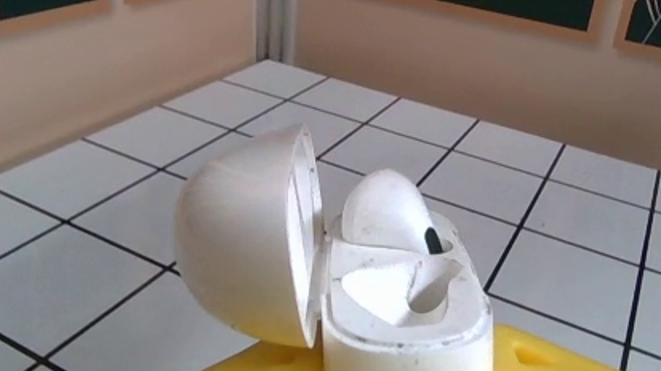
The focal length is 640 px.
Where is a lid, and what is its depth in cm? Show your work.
Position in the image: (250, 208)
Edges: (248, 141), (248, 335)
Apparent size = 335 - 141 = 194 px
True size ≈ 2.3 cm
Depth = focal length · true size / apparent size = 640 · 2.3 / 194 = 7.6 cm
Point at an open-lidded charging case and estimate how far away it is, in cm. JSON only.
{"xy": [399, 309], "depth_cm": 7.7}
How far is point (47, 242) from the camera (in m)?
0.451
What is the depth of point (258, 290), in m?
0.068
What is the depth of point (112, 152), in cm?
57.7
